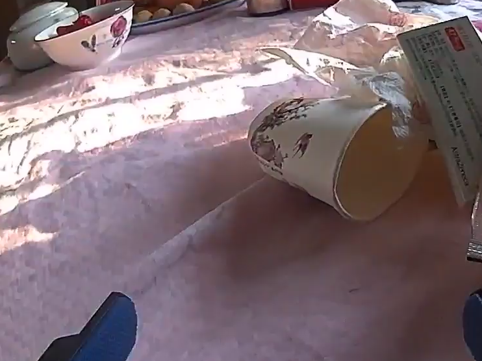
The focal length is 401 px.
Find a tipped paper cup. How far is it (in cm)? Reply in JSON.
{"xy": [338, 156], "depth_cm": 17.7}
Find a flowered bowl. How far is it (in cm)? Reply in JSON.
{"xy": [88, 36], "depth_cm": 42.9}
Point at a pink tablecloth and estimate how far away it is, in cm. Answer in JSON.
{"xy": [105, 221], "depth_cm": 22.7}
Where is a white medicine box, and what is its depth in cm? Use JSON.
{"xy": [455, 98], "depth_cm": 19.0}
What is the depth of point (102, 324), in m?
0.090
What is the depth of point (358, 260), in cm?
18.4
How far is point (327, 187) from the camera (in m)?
0.183
